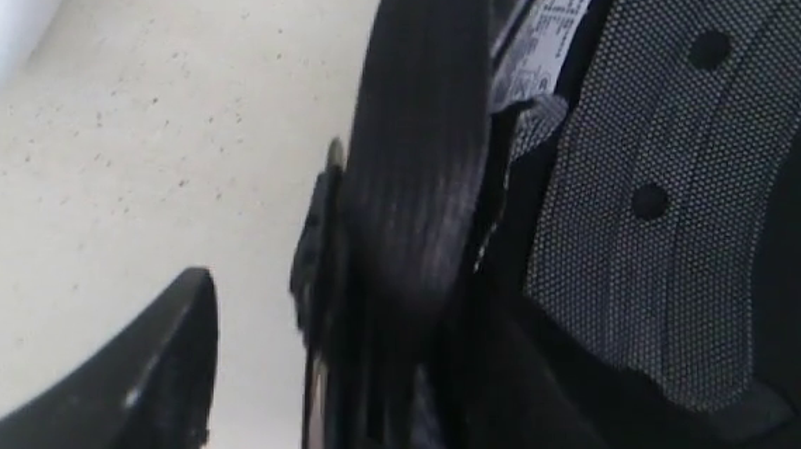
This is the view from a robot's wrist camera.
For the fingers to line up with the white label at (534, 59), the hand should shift 58 millimeters right.
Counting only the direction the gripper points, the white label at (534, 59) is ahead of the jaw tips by 103 millimeters.
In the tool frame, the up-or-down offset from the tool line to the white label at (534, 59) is 19 millimeters up.
